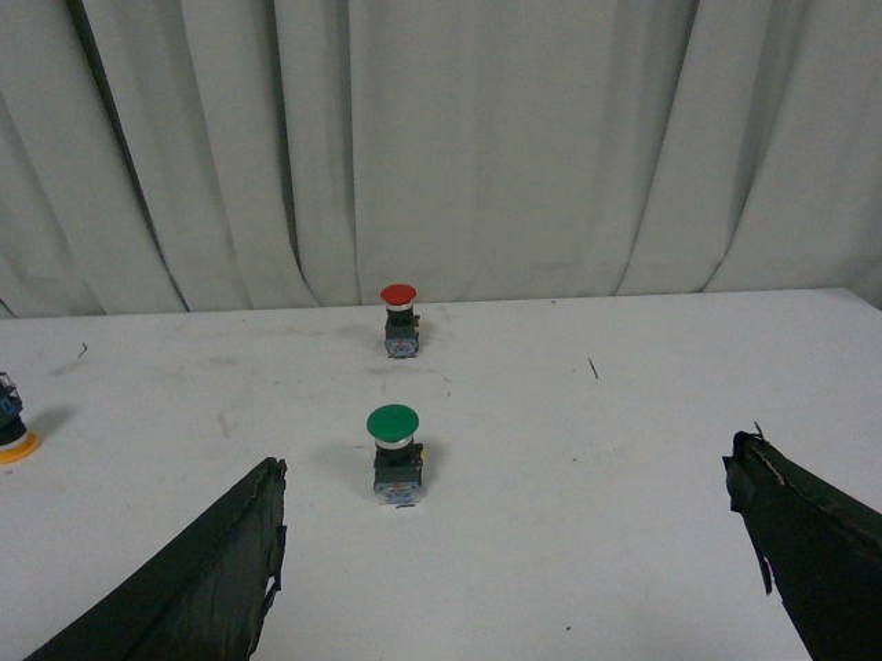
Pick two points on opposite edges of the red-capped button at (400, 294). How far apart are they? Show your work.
Real size ≈ 3.7 cm
Opposite edges: (381, 294), (415, 294)
Size in the image = 415 - 381 = 34 px
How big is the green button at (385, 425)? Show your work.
Real size ≈ 3.7 cm
Opposite edges: (368, 431), (416, 415)
Size in the image = √((416 - 368)² + (431 - 415)²) = 51 px
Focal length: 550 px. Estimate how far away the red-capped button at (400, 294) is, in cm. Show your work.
Distance from the camera = focal length · real size / size in the image = 550 · 3.7 / 34 = 59.9 cm
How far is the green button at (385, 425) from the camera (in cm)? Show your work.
Distance from the camera = focal length · real size / size in the image = 550 · 3.7 / 51 = 39.9 cm
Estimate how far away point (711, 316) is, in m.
0.671
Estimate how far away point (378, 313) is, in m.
0.696
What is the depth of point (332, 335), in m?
0.656
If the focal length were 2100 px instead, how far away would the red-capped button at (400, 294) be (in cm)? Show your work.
Distance from the camera = focal length · real size / size in the image = 2100 · 3.7 / 34 = 228.5 cm
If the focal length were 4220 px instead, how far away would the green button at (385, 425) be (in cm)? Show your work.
Distance from the camera = focal length · real size / size in the image = 4220 · 3.7 / 51 = 306.2 cm
